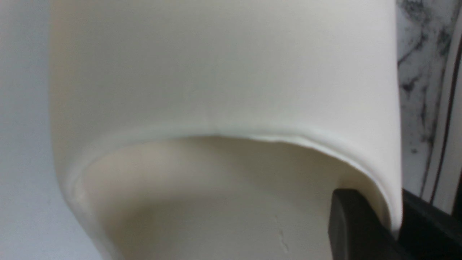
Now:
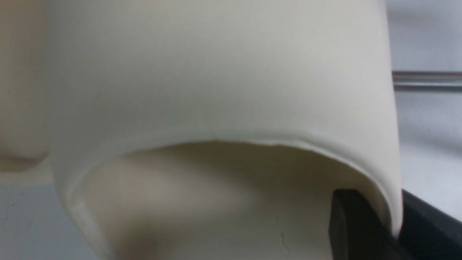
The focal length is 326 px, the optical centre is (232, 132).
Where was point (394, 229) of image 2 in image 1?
moved
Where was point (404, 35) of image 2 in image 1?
out of view
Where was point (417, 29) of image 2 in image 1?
out of view
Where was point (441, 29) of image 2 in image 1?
out of view
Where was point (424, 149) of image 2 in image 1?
out of view
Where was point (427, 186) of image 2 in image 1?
out of view
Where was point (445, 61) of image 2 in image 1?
out of view
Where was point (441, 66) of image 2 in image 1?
out of view
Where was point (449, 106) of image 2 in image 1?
out of view
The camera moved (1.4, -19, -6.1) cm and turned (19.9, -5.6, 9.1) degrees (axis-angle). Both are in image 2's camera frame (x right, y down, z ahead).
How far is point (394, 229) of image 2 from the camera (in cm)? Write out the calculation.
In image 1: it moved, so can't triangulate
Estimated depth ≈ 8.7 cm
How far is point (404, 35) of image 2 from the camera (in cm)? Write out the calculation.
In image 1: out of view, so can't triangulate
Estimated depth ≈ 23.3 cm
